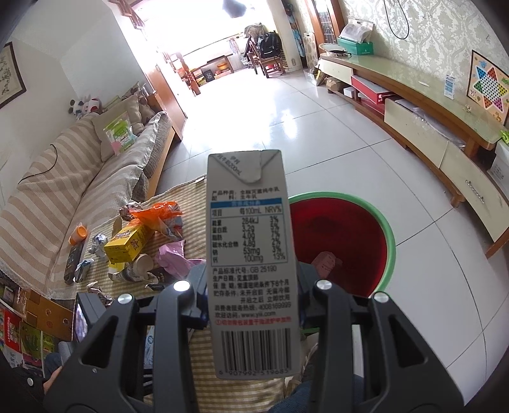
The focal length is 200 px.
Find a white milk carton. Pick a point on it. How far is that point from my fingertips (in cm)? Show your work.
Where the fingertips would meet: pixel (255, 253), depth ≈ 12.9 cm
White milk carton: pixel (251, 254), depth ≈ 7.7 cm
Forward = object depth − fingertip depth = 7.7 − 12.9 = -5.2 cm
Right of the fingertips ≈ -0.2 cm
Down from the fingertips ≈ -1.4 cm
Distance = √(forward² + right² + down²) = √((-5.2)² + (-0.2)² + (-1.4)²) = 5.4 cm
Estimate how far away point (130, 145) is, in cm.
118.1
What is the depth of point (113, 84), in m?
1.327
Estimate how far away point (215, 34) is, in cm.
302.3
